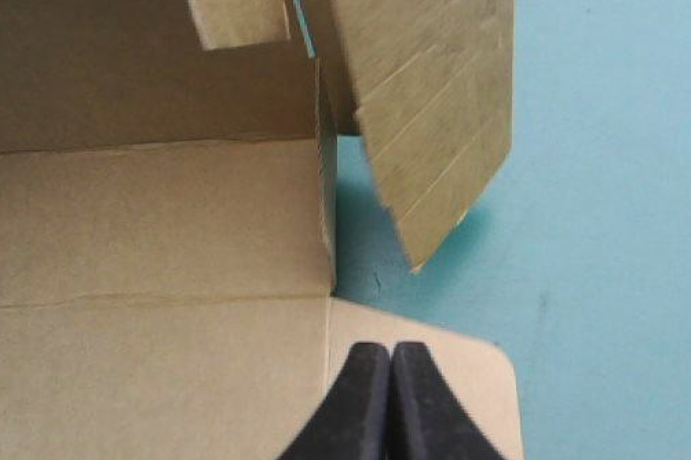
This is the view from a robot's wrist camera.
> The gripper tips — how far from the box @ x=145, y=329, in inches? Answer in JSON.
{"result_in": 11.8}
